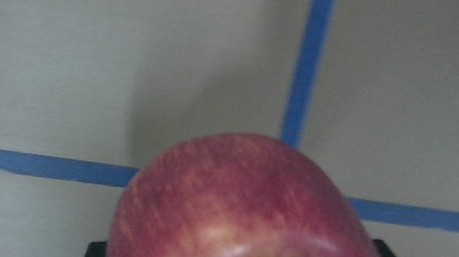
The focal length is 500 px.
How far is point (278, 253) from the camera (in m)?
0.111
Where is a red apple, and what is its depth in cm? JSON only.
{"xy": [234, 240], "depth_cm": 11.3}
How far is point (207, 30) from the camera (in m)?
0.215
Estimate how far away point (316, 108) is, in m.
0.225
